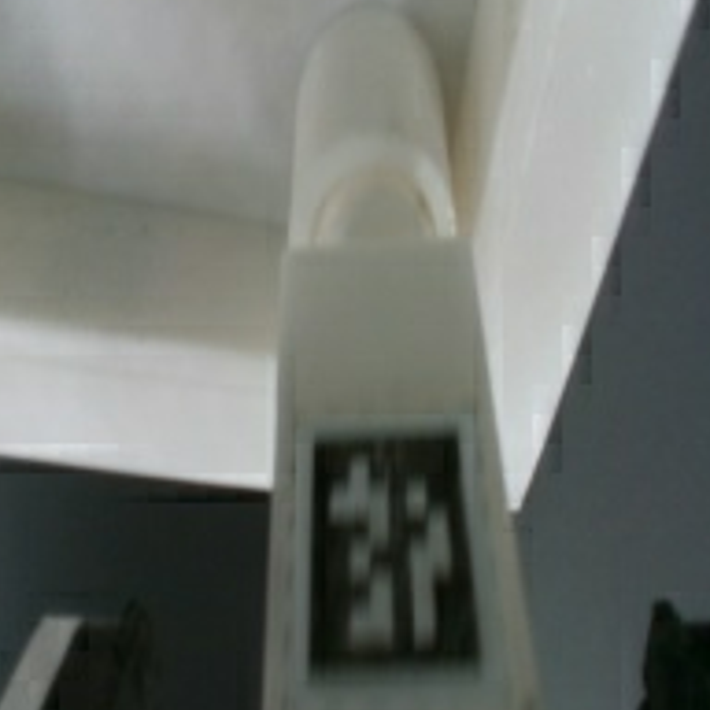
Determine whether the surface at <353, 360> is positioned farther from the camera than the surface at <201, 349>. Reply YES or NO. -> NO.
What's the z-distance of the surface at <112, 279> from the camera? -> ~5.2 inches.
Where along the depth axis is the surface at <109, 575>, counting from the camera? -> ~8.3 inches.
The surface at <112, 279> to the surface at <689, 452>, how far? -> ~6.8 inches.
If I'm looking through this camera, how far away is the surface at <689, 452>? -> ~7.4 inches.
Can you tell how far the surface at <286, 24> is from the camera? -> ~4.9 inches.
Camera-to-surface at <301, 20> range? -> ~4.9 inches.
